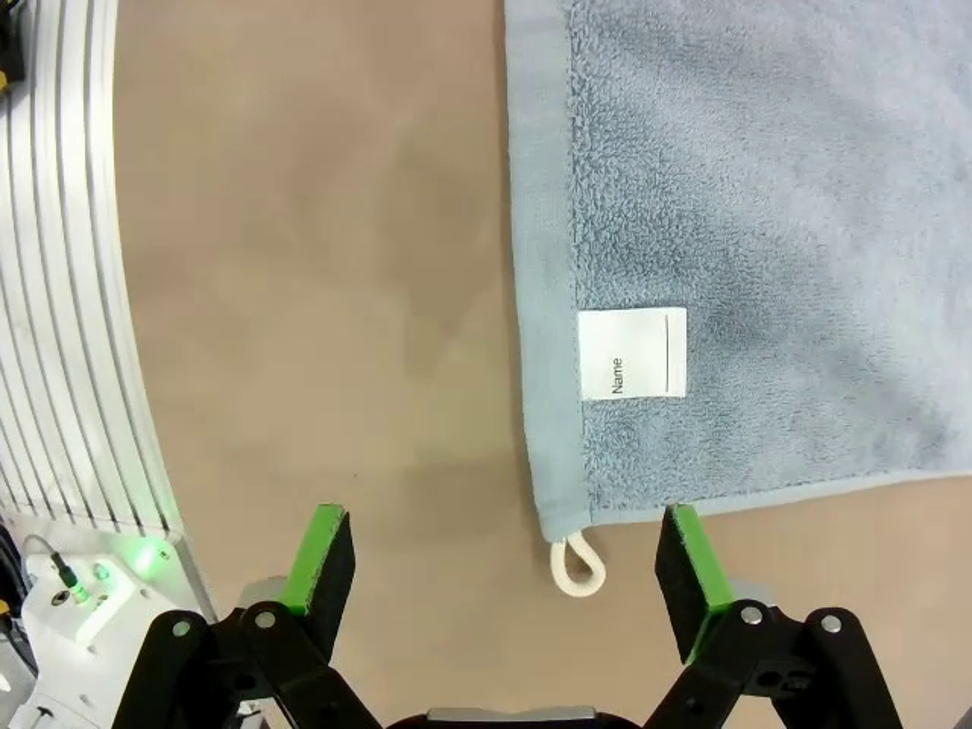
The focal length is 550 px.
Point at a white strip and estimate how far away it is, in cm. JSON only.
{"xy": [574, 588], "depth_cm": 20.6}
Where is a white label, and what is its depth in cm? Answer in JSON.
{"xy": [632, 348], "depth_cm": 17.3}
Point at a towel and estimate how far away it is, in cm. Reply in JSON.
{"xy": [740, 173], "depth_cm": 15.1}
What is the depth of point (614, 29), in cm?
13.7
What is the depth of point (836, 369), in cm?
17.4
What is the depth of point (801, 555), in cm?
20.6
